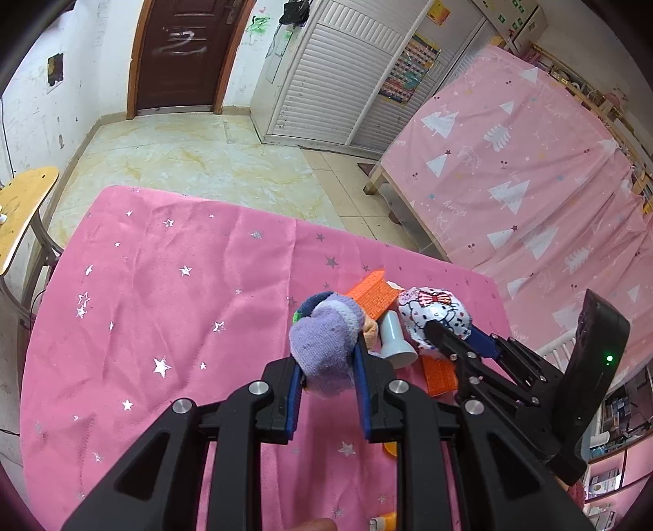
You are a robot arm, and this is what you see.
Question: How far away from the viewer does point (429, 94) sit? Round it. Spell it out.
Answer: Six feet

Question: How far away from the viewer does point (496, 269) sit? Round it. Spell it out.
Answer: Four feet

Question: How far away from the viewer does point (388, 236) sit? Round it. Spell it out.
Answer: Five feet

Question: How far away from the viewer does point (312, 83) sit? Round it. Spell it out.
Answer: Four feet

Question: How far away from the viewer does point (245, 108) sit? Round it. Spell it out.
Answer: Six feet

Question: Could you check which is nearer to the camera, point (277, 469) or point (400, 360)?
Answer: Point (277, 469)

